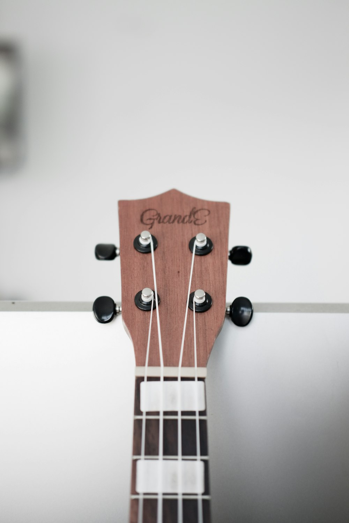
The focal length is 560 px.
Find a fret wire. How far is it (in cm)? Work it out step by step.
Pixel: (170, 497)
Endpoints: (130, 497), (209, 497)
Apparent size = 209 - 130 = 79 px
Actual size ≈ 3.5 cm
Distance from the camera = focal length · actual size / apparent size = 560 · 3.5 / 79 = 24.8 cm
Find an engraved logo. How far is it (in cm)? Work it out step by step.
Pixel: (174, 218)
Endpoints: (141, 218), (209, 214)
Apparent size = √((209 - 141)² + (218 - 214)²) = 68 px
Actual size ≈ 3.9 cm
Distance from the camera = focal length · actual size / apparent size = 560 · 3.9 / 68 = 32.1 cm
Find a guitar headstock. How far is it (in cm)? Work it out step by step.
Pixel: (173, 274)
Endpoints: (173, 189), (173, 366)
Apparent size = 366 - 189 = 177 px
Actual size ≈ 9.6 cm
Distance from the camera = focal length · actual size / apparent size = 560 · 9.6 / 177 = 30.4 cm
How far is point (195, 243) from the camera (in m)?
0.302
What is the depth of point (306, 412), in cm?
31.0
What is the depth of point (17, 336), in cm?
32.1
